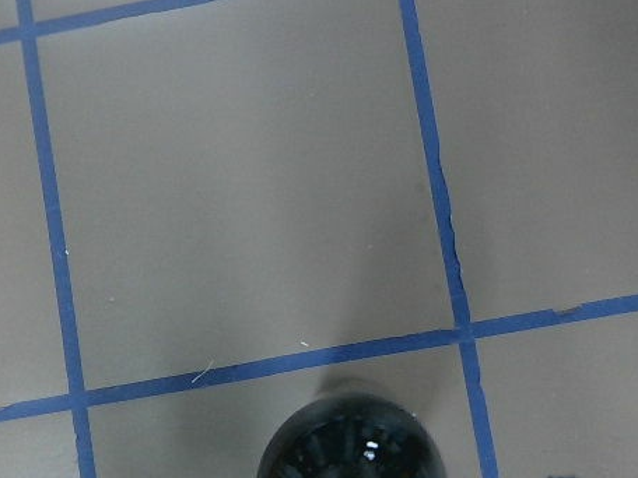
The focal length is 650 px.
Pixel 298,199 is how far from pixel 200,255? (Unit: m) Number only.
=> 0.070
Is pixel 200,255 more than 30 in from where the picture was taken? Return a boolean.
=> False
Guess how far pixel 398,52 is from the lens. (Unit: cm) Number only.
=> 40.7
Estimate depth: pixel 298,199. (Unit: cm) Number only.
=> 40.3
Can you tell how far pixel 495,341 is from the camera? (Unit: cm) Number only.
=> 38.4
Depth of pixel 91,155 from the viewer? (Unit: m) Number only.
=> 0.418
